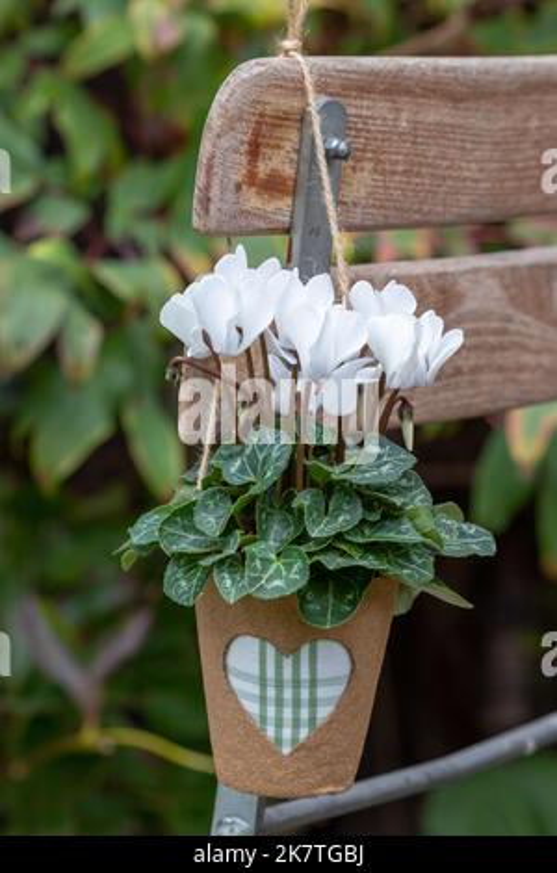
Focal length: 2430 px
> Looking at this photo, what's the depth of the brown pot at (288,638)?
1.24 meters
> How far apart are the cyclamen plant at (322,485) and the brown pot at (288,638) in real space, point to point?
0.08 meters
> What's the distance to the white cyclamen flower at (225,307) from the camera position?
1.20 meters
